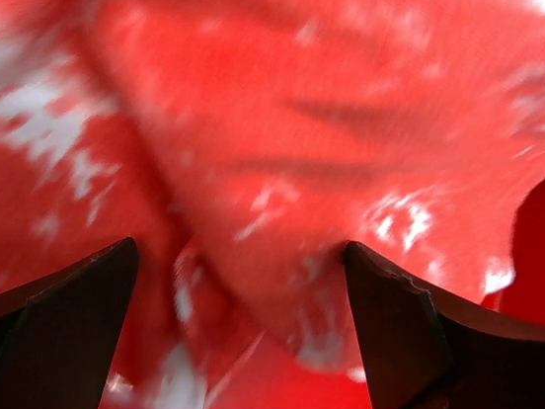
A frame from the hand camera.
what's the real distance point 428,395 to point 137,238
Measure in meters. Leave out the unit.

0.109

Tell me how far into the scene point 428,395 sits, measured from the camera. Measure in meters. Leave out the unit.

0.080

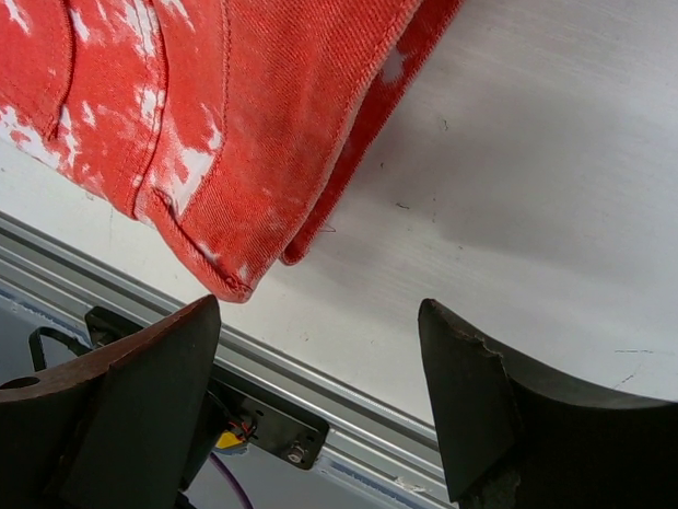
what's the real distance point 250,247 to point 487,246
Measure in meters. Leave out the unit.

0.091

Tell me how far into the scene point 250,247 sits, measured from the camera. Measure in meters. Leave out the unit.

0.158

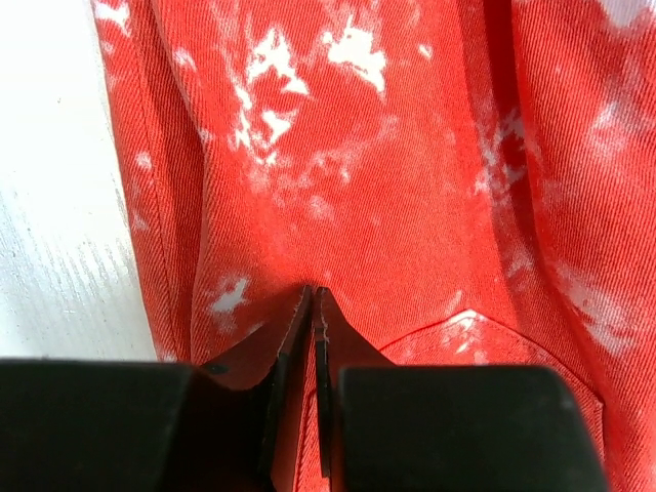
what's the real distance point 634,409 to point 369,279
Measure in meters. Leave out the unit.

0.115

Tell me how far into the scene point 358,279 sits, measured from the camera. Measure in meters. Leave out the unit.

0.152

